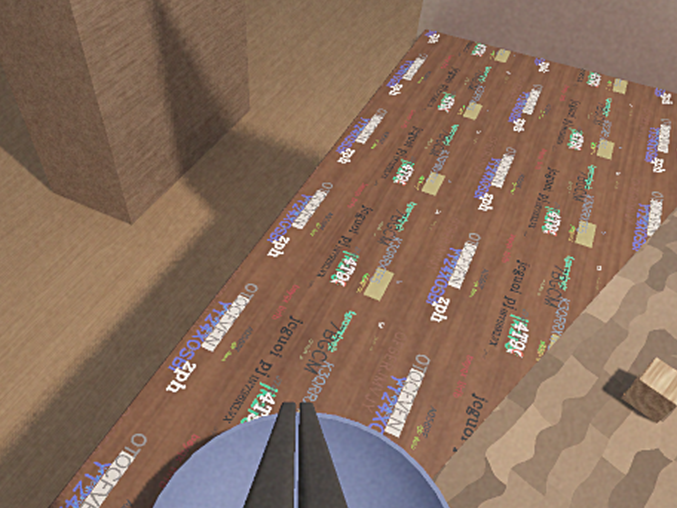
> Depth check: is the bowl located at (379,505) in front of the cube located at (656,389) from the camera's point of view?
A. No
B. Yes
B
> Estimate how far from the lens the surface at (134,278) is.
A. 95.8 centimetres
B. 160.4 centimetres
B
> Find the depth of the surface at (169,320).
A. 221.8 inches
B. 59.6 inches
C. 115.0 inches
B
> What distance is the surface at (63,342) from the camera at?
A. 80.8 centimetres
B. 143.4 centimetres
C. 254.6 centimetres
B
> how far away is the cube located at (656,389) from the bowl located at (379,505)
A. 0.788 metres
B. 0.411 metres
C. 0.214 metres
C
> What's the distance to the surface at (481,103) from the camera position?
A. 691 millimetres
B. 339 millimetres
A
